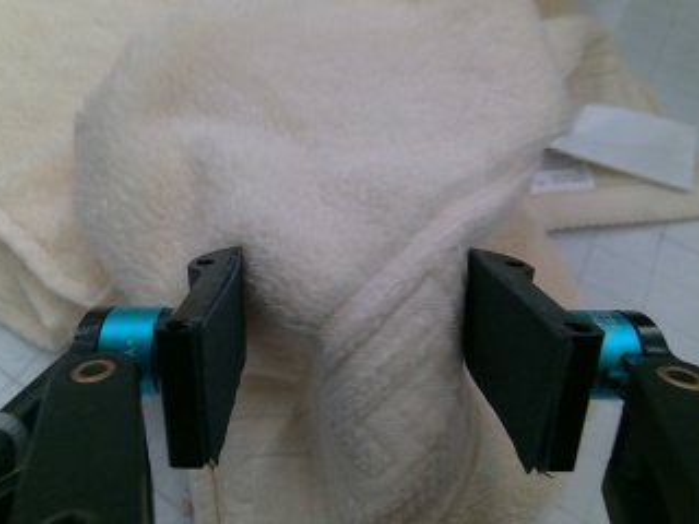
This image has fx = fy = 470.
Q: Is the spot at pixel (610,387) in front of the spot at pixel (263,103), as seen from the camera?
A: Yes.
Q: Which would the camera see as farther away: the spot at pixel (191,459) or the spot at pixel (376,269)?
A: The spot at pixel (376,269).
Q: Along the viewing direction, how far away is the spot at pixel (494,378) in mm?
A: Around 89 mm.
